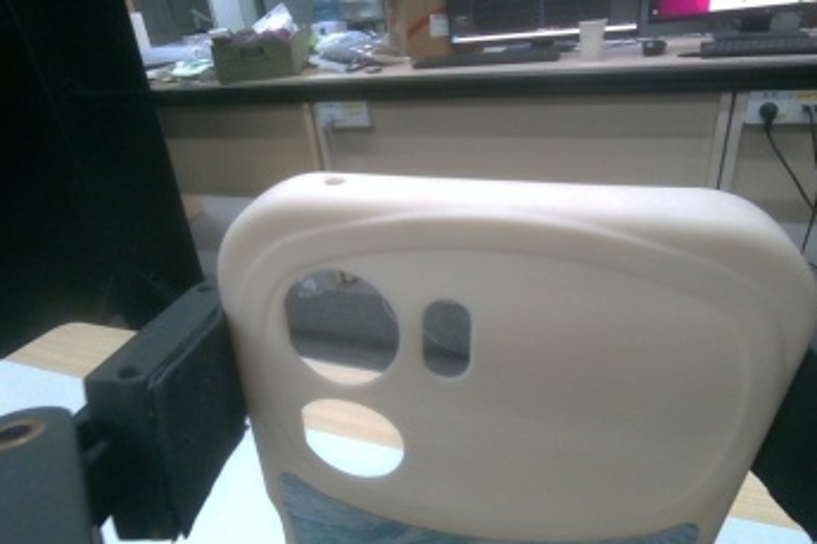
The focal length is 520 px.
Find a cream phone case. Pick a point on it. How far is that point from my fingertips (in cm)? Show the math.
Where the fingertips would meet: pixel (465, 292), depth ≈ 11.2 cm
Cream phone case: pixel (526, 367), depth ≈ 7.2 cm
Forward = object depth − fingertip depth = 7.2 − 11.2 = -4.0 cm
Right of the fingertips ≈ 0.5 cm
Down from the fingertips ≈ 0.8 cm
Straight-line distance = √(forward² + right² + down²) = √((-4.0)² + 0.5² + 0.8²) = 4.1 cm
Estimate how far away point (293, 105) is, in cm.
166.2
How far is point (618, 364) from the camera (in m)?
0.07
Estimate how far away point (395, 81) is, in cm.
140.6
